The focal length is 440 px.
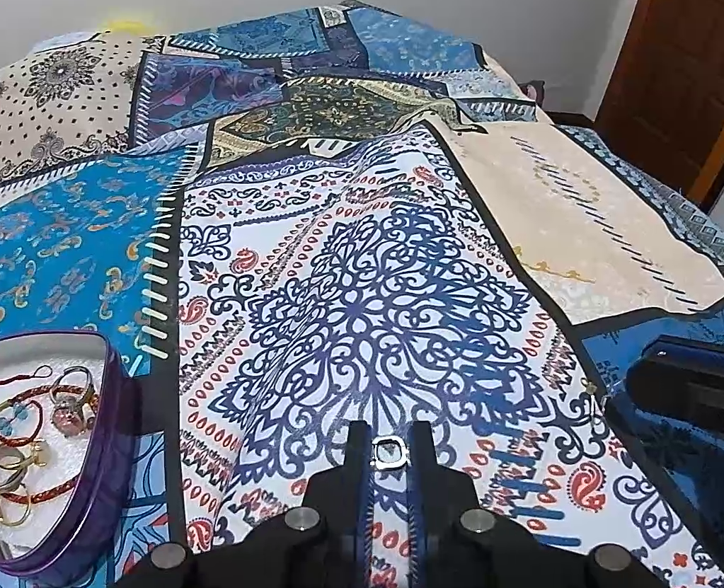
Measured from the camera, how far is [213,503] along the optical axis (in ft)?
0.44

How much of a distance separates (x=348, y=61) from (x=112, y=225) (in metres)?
0.48

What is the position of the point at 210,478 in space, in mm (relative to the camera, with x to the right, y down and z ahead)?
(-57, 67, 144)

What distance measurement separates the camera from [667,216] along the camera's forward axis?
0.882 ft

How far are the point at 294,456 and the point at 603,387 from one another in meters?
0.11

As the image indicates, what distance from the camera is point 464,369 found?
0.14m

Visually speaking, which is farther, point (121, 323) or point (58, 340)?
point (121, 323)

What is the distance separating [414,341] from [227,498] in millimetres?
79

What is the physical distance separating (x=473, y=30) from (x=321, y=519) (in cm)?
179.8

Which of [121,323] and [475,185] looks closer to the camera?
[121,323]

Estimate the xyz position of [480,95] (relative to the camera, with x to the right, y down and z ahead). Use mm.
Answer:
(155, -271, 528)

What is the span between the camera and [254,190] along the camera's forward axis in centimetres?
25.8

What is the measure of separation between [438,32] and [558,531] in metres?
0.76

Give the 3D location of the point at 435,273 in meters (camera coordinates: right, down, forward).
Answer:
(0.028, -0.008, 0.165)

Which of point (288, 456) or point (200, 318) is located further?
point (200, 318)

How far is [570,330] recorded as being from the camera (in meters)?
0.15

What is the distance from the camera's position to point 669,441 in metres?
0.12

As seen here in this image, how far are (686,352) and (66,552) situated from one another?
8.38 inches

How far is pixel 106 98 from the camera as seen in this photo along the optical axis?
0.42m

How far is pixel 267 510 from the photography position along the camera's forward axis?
4.18 inches

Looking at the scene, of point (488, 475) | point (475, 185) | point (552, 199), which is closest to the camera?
point (488, 475)

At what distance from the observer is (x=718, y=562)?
2.87 inches

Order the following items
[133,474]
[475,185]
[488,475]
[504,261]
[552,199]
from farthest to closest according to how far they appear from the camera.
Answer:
1. [552,199]
2. [475,185]
3. [504,261]
4. [133,474]
5. [488,475]
